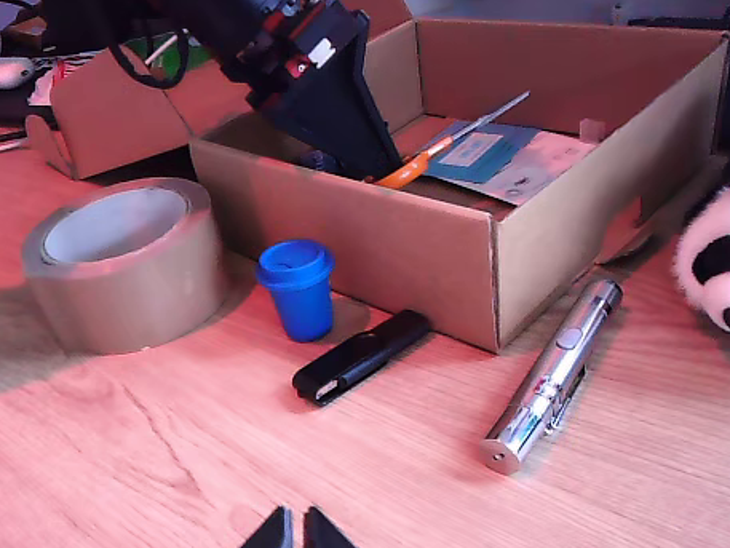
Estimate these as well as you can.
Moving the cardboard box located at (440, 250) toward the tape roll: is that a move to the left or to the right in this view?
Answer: Left.
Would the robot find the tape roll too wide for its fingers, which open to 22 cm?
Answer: No.
